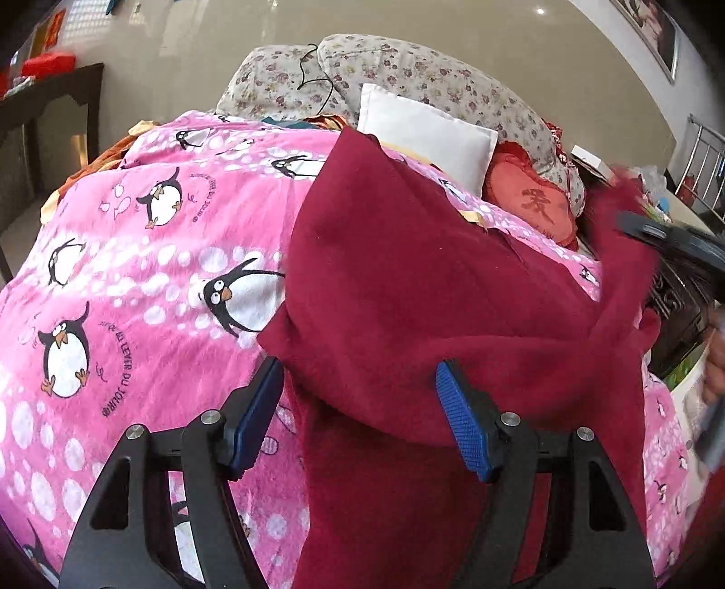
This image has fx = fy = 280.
- Depth of point (560, 204) from the viewer?
- ~70.5 cm.
- Point (445, 484) vs point (189, 256), which is nearer the lens?
- Point (445, 484).
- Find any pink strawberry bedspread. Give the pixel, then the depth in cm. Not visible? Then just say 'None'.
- None
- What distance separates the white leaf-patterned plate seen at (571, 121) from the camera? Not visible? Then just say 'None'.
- None
